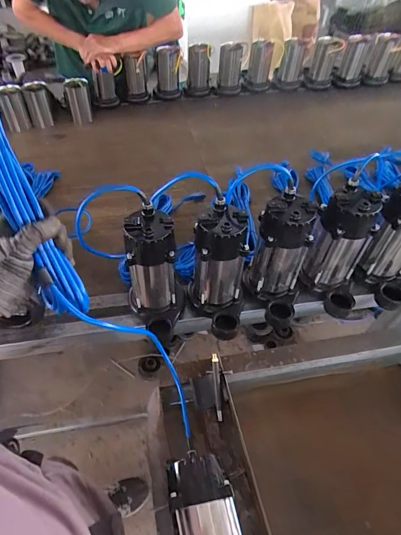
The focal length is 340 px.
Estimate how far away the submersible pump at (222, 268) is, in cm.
65.6
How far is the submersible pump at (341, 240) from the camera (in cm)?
67.3
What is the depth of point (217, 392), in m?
0.60
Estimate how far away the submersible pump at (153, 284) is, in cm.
65.1
